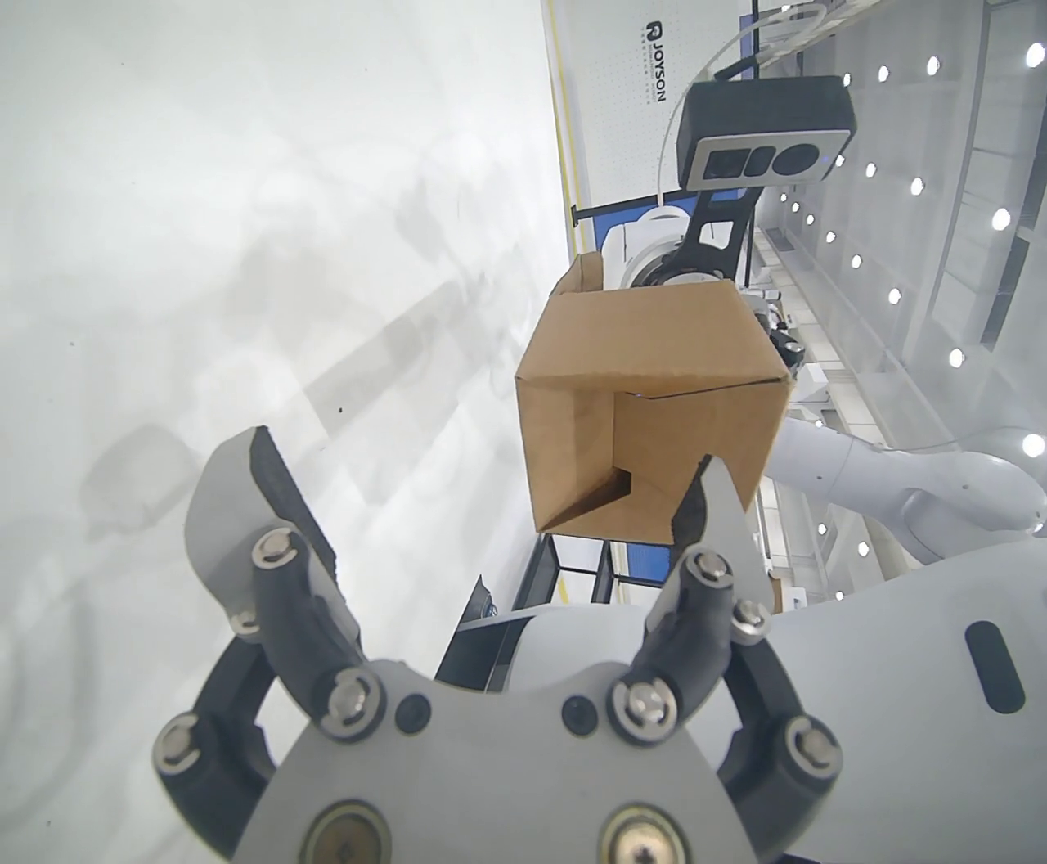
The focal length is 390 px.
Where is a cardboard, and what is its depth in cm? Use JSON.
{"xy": [638, 382], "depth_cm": 12.3}
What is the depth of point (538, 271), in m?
0.506
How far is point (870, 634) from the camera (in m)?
0.314
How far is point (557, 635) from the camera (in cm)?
50.2
